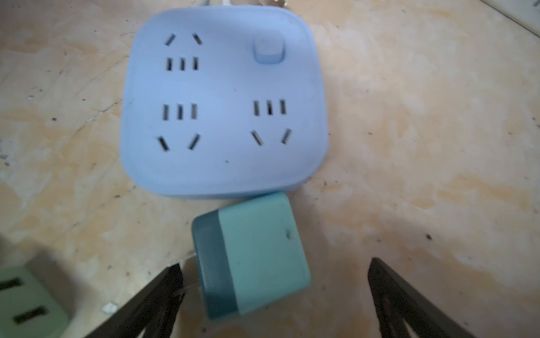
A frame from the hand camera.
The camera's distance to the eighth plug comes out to 8.0 centimetres.
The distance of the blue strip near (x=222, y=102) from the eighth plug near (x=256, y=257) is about 6.9 centimetres.
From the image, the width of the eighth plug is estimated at 4.4 centimetres.
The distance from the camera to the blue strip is 9.2 centimetres.
